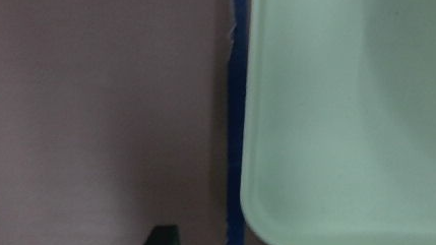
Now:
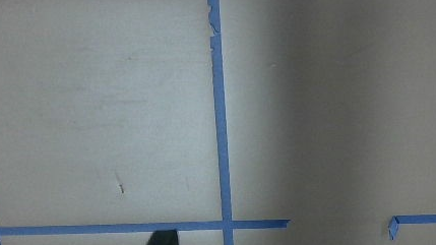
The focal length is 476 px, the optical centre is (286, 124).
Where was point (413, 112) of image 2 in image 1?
out of view
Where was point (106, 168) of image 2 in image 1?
out of view
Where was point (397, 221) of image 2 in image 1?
out of view
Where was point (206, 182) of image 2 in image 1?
out of view
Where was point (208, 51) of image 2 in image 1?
out of view
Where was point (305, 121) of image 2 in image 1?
out of view
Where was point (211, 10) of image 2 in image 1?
out of view
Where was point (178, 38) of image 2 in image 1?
out of view
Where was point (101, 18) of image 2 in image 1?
out of view
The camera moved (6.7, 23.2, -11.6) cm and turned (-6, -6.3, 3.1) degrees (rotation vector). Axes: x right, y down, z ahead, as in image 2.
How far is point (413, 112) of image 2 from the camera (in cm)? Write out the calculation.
In image 1: out of view, so can't triangulate
Depth: about 44.6 cm
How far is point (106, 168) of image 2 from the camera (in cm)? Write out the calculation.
In image 1: out of view, so can't triangulate
Depth: about 45.8 cm
